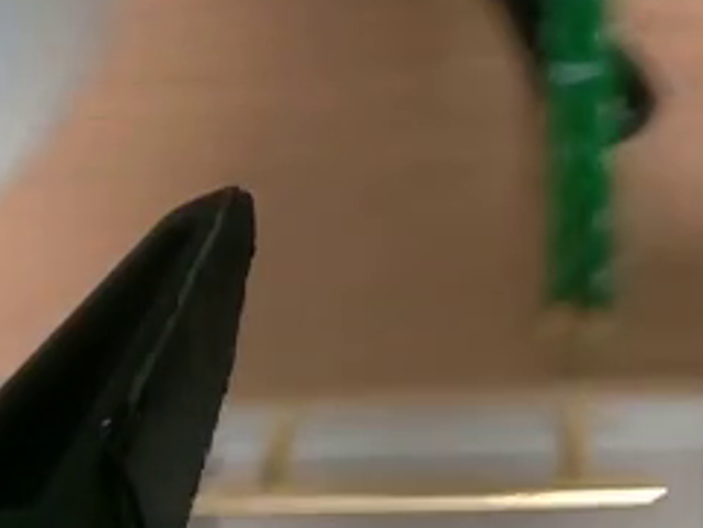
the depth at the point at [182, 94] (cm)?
Around 21.4 centimetres
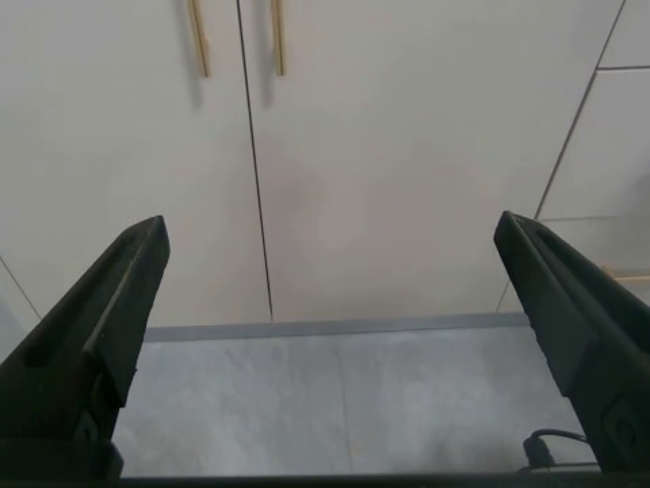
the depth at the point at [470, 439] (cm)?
Around 71.4 centimetres
